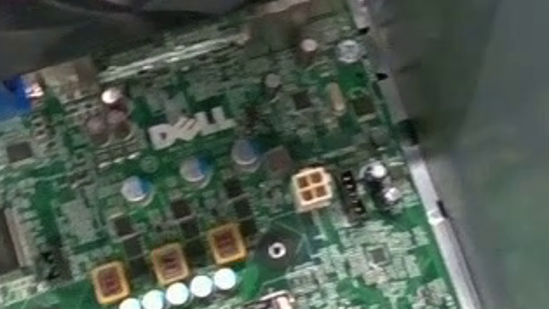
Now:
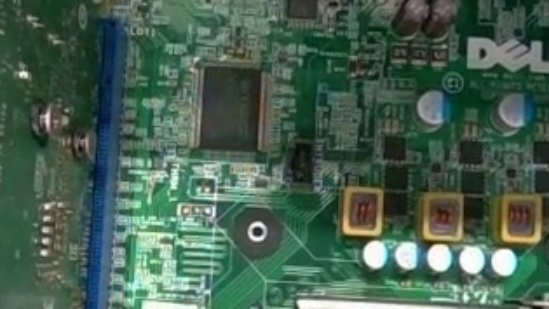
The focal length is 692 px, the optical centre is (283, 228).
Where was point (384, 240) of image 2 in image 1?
[136, 296]
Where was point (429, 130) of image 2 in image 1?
[143, 204]
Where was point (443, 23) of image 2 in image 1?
[121, 127]
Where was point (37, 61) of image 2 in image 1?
out of view
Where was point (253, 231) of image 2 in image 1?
out of view
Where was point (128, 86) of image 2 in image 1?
out of view
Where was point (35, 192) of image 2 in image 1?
out of view
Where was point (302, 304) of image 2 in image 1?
out of view
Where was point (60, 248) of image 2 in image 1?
out of view
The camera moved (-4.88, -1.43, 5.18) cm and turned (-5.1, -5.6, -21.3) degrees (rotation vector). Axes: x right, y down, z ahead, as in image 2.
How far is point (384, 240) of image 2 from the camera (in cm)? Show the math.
In image 1: (136, 296)
Lens distortion: small
Without the rotation = (136, 296) rotated by (5.1, 5.6, 21.3) degrees = (201, 190)
Shift in x = 201 − 384 = -183 px
Pixels from centre = 201 − 283 = -82 px
Depth = (focal length × move right − pixels from centre × move ahead) / shift = (692 × (-4.88) − (-82) × 5.18) / (-183) = (-3376.96 − (-424.76)) / (-183) = -2952.2 / (-183) = 16.1 cm
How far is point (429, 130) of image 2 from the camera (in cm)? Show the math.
In image 1: (143, 204)
Lens distortion: small
Without the rotation = (143, 204) rotated by (5.1, 5.6, 21.3) degrees = (239, 107)
Shift in x = 239 − 429 = -190 px
Pixels from centre = 239 − 283 = -44 px
Depth = (focal length × move right − pixels from centre × move ahead) / shift = (692 × (-4.88) − (-44) × 5.18) / (-190) = (-3376.96 − (-227.92)) / (-190) = -3149.04 / (-190) = 16.6 cm
